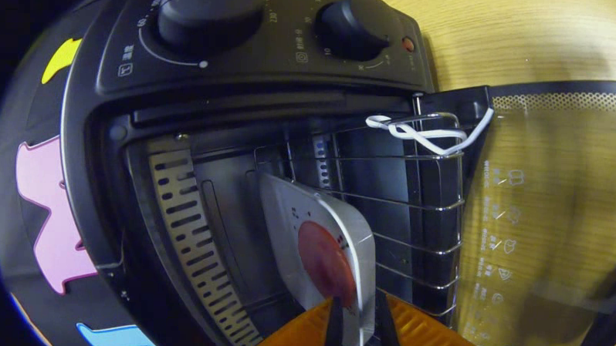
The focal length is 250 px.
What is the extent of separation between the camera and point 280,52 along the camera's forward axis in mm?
86

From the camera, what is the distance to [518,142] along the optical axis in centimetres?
10.0

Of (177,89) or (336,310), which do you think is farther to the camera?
(336,310)

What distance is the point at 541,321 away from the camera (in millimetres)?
77

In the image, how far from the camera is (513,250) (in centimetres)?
10.4

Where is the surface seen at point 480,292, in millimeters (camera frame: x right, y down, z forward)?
(117, 96, 122)

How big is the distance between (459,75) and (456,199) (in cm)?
9.0

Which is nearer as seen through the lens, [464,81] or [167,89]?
[167,89]

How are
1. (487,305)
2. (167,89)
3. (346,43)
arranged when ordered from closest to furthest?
(167,89), (346,43), (487,305)

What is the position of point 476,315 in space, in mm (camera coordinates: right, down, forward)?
(120, 123, 123)

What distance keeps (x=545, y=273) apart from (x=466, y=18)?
19.7 cm

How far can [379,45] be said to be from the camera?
93 mm

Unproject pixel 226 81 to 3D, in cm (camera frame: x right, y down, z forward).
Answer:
(-3.0, -3.7, 7.9)

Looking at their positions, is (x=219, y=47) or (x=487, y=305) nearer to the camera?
(x=219, y=47)

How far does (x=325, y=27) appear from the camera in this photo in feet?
0.29

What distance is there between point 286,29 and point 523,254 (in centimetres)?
18.5

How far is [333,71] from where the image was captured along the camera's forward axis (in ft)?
0.32

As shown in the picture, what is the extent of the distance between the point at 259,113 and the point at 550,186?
0.15 m

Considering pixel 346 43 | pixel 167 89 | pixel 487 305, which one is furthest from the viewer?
pixel 487 305

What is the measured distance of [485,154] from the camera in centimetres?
11.7

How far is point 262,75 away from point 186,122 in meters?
0.04

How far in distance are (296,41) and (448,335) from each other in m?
0.15

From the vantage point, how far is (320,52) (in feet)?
0.31
